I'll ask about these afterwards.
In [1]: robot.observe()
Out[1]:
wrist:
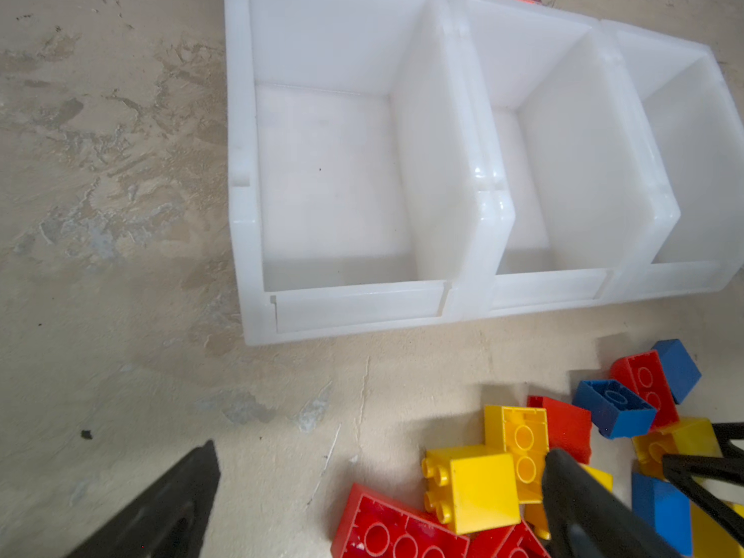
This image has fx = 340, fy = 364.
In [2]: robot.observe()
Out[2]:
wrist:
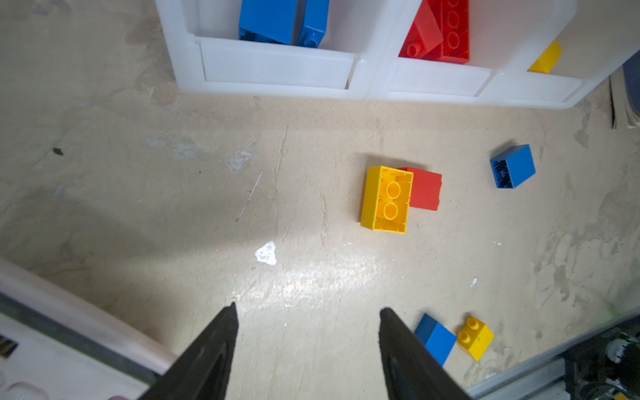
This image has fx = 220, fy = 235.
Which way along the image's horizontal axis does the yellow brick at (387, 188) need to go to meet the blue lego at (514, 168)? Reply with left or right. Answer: right
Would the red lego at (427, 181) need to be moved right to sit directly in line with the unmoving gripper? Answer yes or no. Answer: no
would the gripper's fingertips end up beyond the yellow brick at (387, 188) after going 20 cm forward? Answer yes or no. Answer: yes
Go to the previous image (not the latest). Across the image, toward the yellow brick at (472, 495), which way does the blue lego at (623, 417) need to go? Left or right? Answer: left
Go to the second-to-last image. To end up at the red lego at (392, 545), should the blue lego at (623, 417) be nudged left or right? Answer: left
